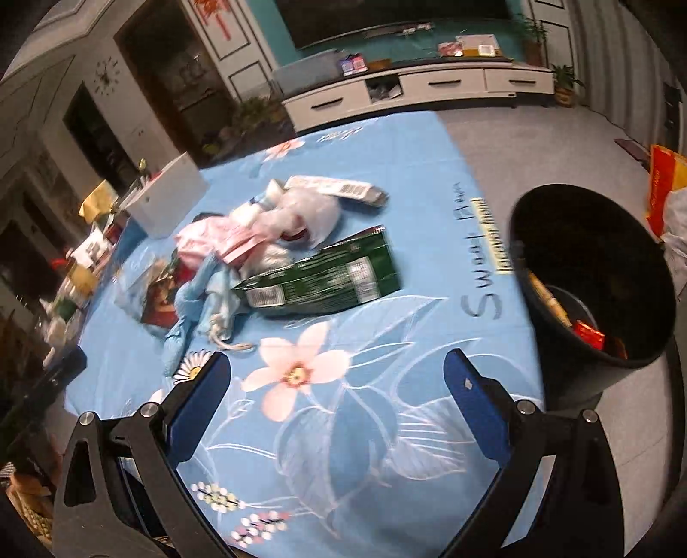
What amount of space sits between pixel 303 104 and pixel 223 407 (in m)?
1.925

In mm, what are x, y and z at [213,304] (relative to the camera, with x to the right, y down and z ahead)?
(-126, 25, 240)

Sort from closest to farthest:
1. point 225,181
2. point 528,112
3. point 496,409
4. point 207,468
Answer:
1. point 496,409
2. point 207,468
3. point 225,181
4. point 528,112

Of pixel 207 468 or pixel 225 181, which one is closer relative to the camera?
pixel 207 468

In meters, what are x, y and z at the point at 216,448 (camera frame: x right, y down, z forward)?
(-0.106, 0.145, 0.174)

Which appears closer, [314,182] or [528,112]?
[314,182]

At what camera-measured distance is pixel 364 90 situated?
144.5 centimetres

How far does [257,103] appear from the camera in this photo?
5.450 feet

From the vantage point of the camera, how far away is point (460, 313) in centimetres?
18.5

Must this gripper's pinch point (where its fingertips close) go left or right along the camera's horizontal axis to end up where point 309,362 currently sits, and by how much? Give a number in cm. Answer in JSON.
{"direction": "left", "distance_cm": 2.6}

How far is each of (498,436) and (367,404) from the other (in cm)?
11.6

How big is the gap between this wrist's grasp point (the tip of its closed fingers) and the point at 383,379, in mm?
64

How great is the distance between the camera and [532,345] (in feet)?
0.486

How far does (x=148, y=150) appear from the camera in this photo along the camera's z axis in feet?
7.223

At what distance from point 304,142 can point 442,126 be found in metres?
0.303

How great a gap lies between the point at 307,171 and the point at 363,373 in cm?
36.0

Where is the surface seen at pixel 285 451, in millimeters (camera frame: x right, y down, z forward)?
(-40, 126, 161)

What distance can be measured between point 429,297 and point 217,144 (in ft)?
11.981

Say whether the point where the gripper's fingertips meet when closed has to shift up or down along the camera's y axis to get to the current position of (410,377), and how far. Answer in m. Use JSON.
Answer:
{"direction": "down", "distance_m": 0.031}

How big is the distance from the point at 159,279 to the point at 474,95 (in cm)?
198.2

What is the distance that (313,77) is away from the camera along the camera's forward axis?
146.9cm

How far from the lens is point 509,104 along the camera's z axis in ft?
4.262

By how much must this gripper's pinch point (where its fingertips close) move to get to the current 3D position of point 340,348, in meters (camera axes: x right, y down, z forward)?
(-0.001, 0.018, 0.073)

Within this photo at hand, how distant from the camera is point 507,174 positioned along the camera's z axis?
0.881 meters

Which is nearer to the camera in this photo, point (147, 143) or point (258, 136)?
point (258, 136)

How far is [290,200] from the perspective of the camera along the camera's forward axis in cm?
26.1

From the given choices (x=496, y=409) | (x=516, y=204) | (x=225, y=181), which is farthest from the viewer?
(x=225, y=181)
